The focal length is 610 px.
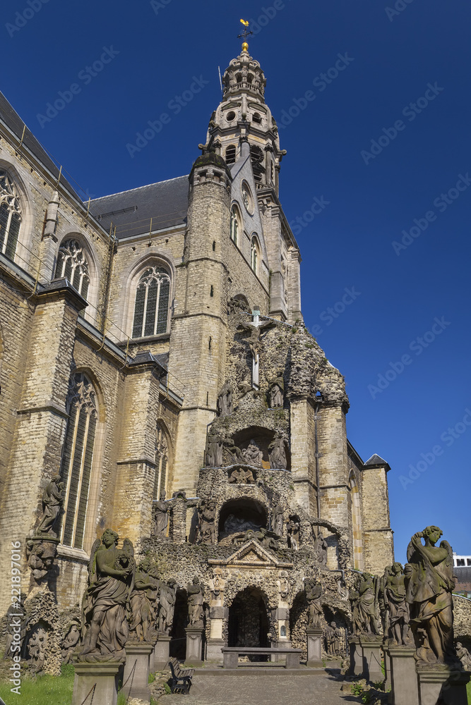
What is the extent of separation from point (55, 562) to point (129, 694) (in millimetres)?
6777

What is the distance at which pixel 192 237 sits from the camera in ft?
90.9

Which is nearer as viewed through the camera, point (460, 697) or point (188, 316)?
point (460, 697)

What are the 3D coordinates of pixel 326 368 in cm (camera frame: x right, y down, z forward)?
(382, 67, 2553)

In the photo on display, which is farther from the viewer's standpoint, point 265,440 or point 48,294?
point 265,440

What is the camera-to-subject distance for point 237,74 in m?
47.6

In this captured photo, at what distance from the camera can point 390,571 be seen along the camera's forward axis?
12.8 metres

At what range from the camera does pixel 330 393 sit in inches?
978

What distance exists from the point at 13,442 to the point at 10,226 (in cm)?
1117

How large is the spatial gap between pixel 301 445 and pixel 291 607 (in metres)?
6.11

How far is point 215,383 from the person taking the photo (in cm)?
2495

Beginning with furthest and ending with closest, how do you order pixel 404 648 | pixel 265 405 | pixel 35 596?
pixel 265 405 > pixel 35 596 > pixel 404 648

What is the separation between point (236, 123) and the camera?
145 ft

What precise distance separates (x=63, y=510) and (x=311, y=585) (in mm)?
7828

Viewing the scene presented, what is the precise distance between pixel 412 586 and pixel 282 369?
60.0 ft

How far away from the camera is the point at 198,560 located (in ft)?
61.6

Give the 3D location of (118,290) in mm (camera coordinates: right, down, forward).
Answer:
(-5674, -3043, 29672)

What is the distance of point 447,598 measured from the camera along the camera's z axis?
709 centimetres

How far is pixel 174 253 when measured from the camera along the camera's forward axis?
94.8ft

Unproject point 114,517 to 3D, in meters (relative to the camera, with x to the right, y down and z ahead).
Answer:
(-3.89, 5.31, 19.62)

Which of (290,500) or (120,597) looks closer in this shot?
(120,597)

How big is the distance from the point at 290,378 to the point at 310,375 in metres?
0.79

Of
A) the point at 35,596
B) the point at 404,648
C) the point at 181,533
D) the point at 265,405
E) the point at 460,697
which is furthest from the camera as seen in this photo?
the point at 265,405
